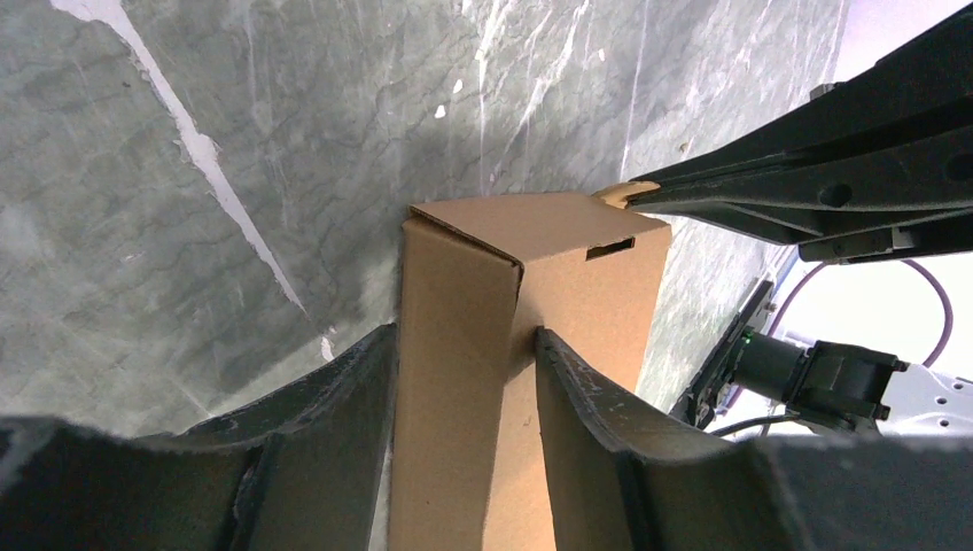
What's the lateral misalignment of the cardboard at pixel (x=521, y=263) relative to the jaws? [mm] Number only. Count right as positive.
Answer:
16
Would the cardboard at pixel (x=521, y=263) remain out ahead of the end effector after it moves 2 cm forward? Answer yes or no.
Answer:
No
